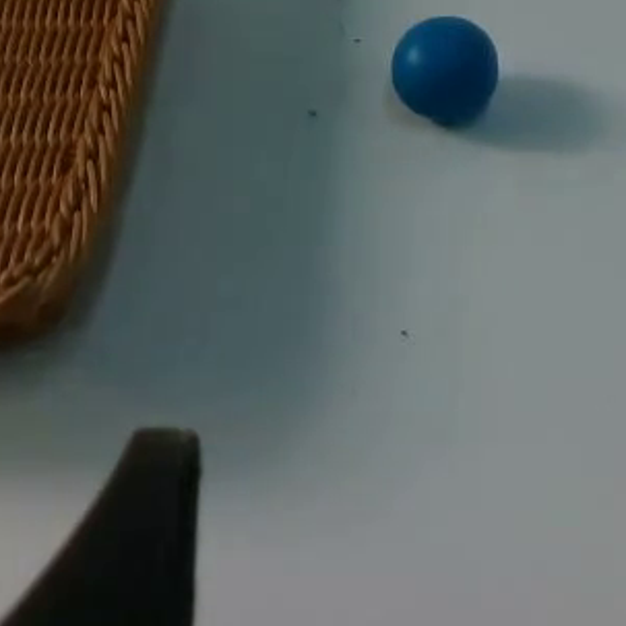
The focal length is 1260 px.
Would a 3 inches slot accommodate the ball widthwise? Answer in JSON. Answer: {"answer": true}
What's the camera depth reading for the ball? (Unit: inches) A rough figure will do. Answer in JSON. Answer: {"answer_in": 20}
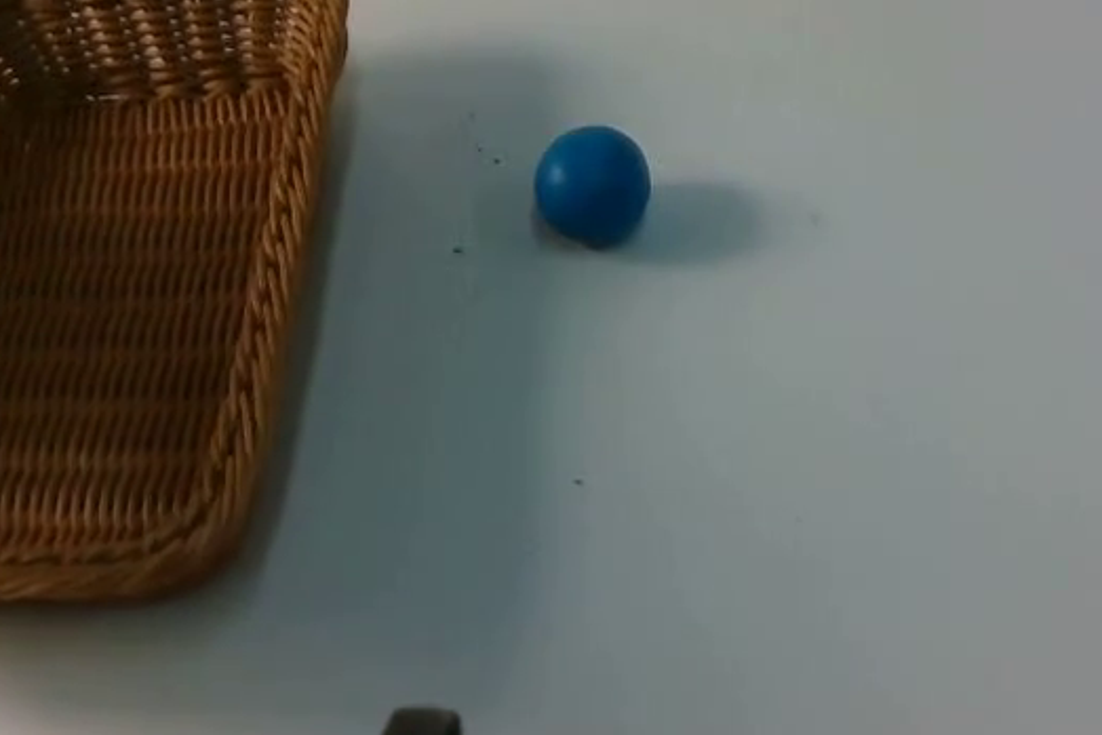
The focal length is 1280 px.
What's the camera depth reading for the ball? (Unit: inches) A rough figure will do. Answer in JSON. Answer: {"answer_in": 18}
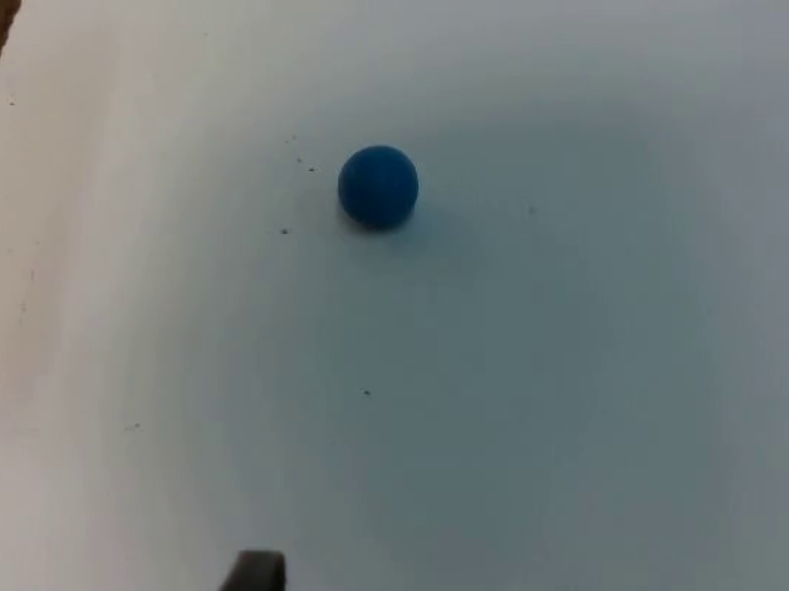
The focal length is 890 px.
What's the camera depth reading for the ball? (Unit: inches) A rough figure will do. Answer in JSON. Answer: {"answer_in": 18}
